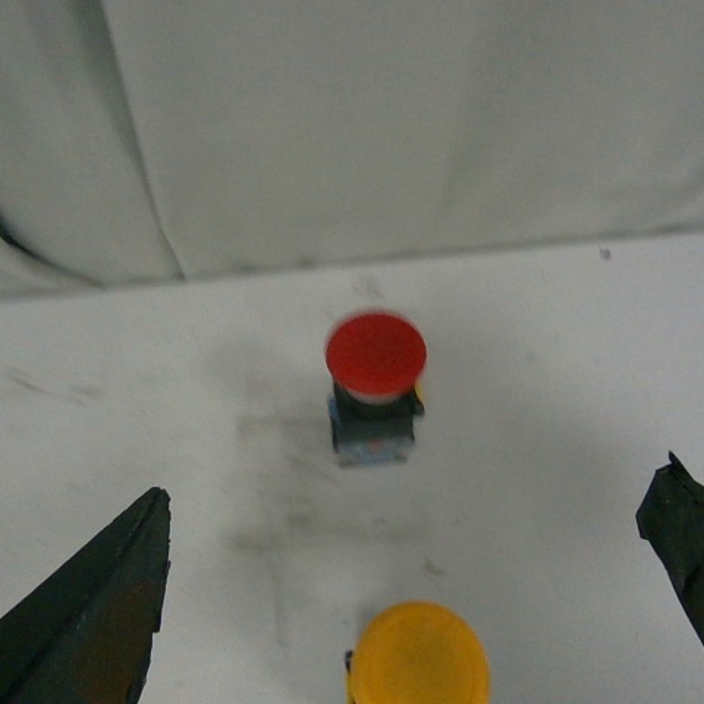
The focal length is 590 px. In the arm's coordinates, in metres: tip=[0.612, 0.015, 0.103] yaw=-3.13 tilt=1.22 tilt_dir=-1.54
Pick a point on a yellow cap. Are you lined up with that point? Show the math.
Yellow cap: pixel (418, 653)
Going straight down, the gripper lands at: (376, 630)
Error right in the picture ~ 0.011 m
Error up in the picture ~ -0.005 m
Picture right, in the arm's axes = (cos(yaw), sin(yaw)) = (cos(-3.13), sin(-3.13)) = (-1.000, -0.012)
Picture up, in the arm's axes = (-sin(yaw), cos(yaw)) = (0.012, -1.000)
Move = error right * picture right + error up * picture up = 0.011 * (-1.000, -0.012) + (-0.005) * (0.012, -1.000) = (-0.011, 0.005) m
Target = tip + move = (0.612, 0.015) + (-0.011, 0.005) = (0.601, 0.020) m
Distance to move = sqrt((-0.011)**2 + 0.005**2) = 0.012 m
Lined up (within 0.02 m)? 0.012 < 0.02, so yes
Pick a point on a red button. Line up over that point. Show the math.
Red button: pixel (376, 352)
Going straight down, the gripper lands at: (376, 630)
Error right in the picture ~ 0.002 m
Error up in the picture ~ 0.096 m
Picture right, in the arm's axes = (cos(yaw), sin(yaw)) = (cos(-3.13), sin(-3.13)) = (-1.000, -0.012)
Picture up, in the arm's axes = (-sin(yaw), cos(yaw)) = (0.012, -1.000)
Move = error right * picture right + error up * picture up = 0.002 * (-1.000, -0.012) + 0.096 * (0.012, -1.000) = (-0.001, -0.096) m
Target = tip + move = (0.612, 0.015) + (-0.001, -0.096) = (0.611, -0.081) m
Distance to move = sqrt((-0.001)**2 + (-0.096)**2) = 0.096 m
Lined up before the move (within 0.02 m)? 0.096 >= 0.02, so no
